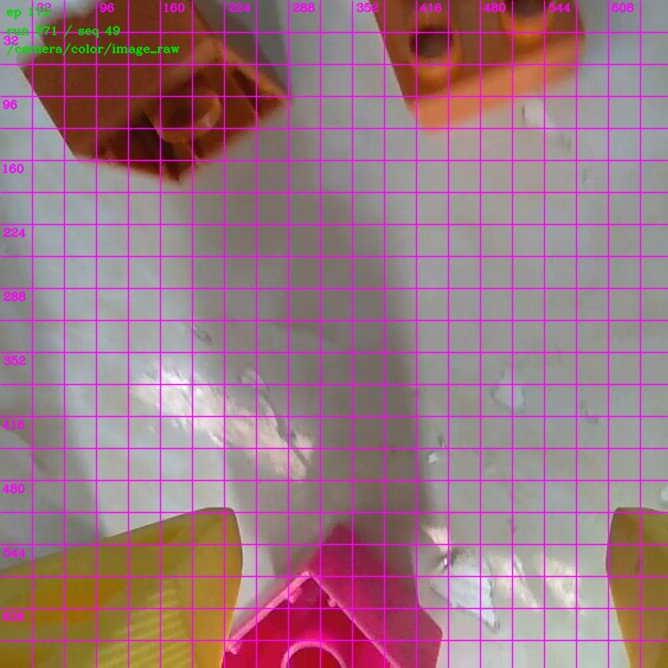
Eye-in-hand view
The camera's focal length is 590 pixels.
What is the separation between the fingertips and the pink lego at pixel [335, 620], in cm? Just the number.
3.5

